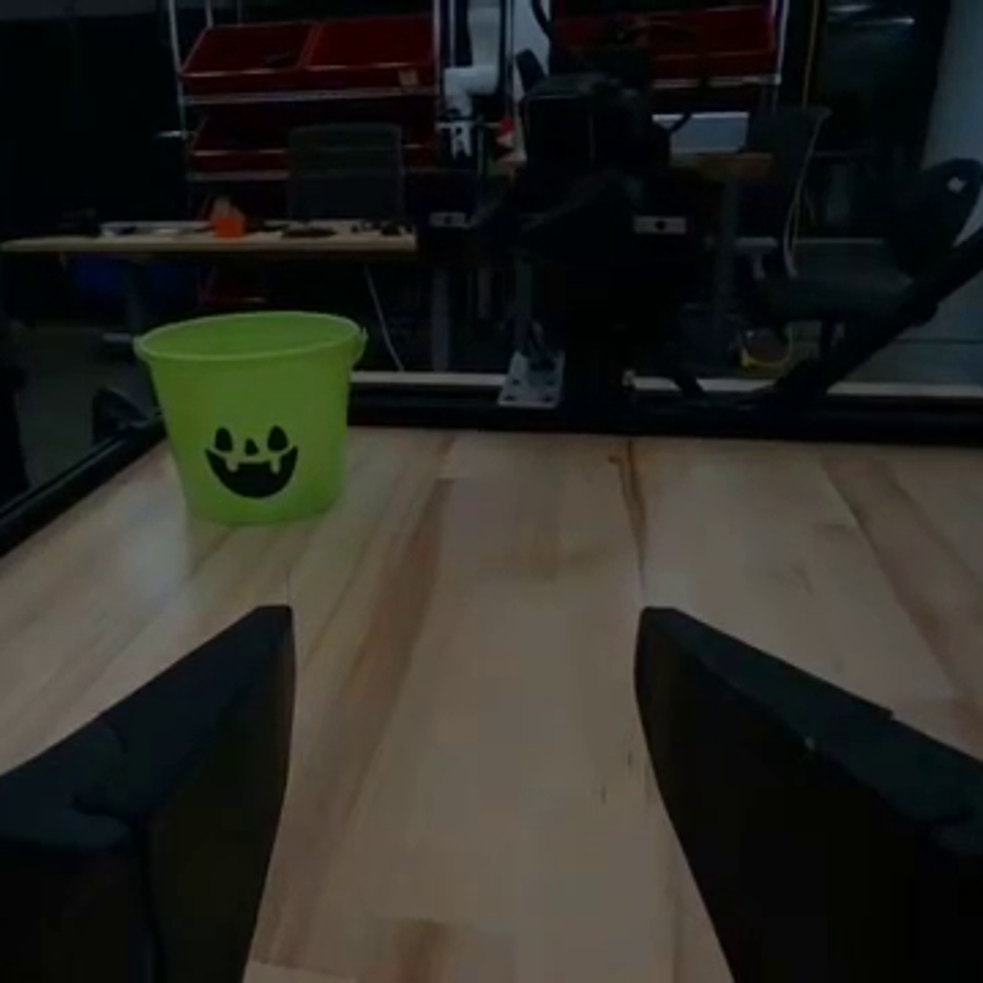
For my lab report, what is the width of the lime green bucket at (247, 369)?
Probably around 11.8 cm.

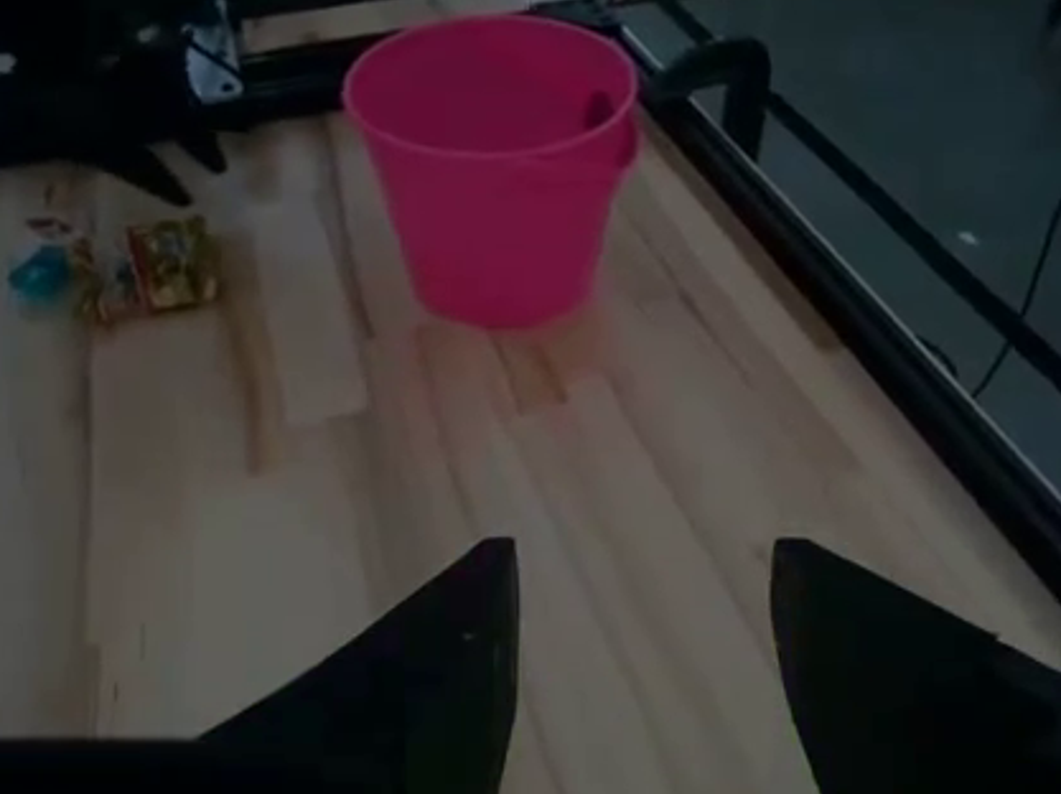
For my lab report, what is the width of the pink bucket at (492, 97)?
Probably around 12.8 cm.

